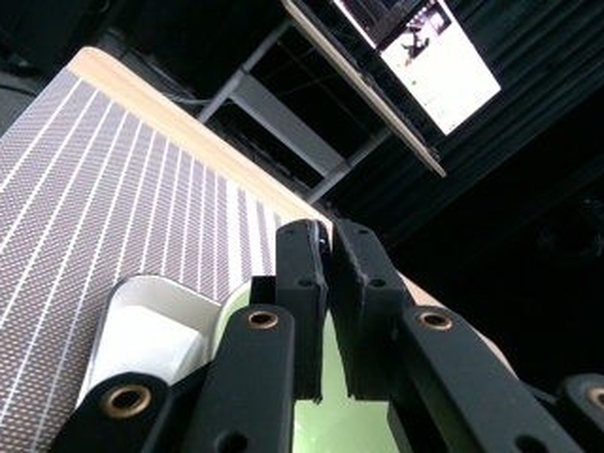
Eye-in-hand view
Find out if the lit screen at <427, 61> is farther than 80 cm from the camera
(A) Yes (B) No
A
Please determine how far apart the spot at pixel <491, 134> and the spot at pixel <321, 427> are.
(A) 996.4 cm (B) 263.9 cm (C) 512.8 cm (D) 1936.2 cm
B
Can you tell how far the spot at pixel <0, 338> is from the camera?
(A) 26.8 cm (B) 8.2 cm (C) 14.9 cm (D) 4.5 cm
C
Now find how far the spot at pixel <70, 99> is from the lit screen at <427, 61>.
(A) 411.7 cm (B) 194.3 cm (C) 91.7 cm
B
